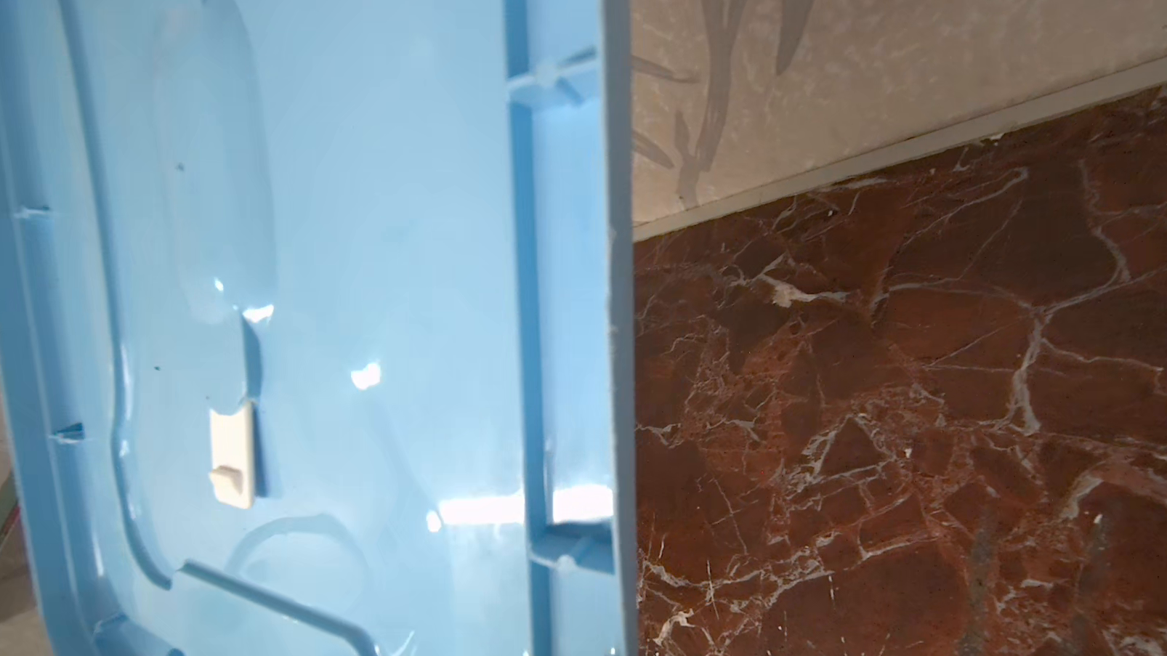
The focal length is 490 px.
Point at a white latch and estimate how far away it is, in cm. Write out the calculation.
Position in the image: (232, 427)
Edge pixels: (232, 414), (232, 505)
Size in pixels = 505 - 414 = 91 px
True size ≈ 2.8 cm
Depth = focal length × true size / size in pixels = 490 × 2.8 / 91 = 15.1 cm
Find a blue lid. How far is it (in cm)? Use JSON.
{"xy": [299, 170], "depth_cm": 11.6}
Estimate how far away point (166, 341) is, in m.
0.150
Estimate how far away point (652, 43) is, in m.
0.409
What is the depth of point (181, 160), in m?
0.135
